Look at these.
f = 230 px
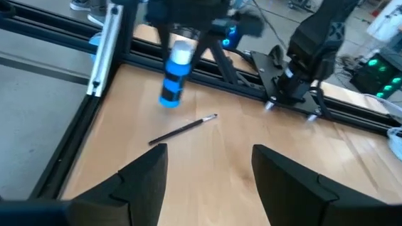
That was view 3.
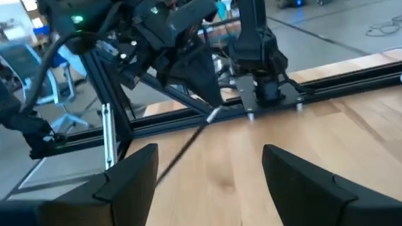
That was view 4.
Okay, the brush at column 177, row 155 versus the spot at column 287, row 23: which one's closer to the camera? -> brush at column 177, row 155
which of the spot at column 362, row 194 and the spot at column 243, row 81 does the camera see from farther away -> spot at column 243, row 81
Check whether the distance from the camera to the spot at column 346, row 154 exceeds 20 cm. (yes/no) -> yes
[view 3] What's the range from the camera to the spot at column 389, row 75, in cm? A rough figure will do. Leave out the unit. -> 291
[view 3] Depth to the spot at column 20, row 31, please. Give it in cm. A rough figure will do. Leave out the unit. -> 38
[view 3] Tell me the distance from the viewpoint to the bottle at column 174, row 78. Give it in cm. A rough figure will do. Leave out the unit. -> 32
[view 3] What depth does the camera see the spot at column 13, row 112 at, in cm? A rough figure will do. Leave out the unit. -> 117
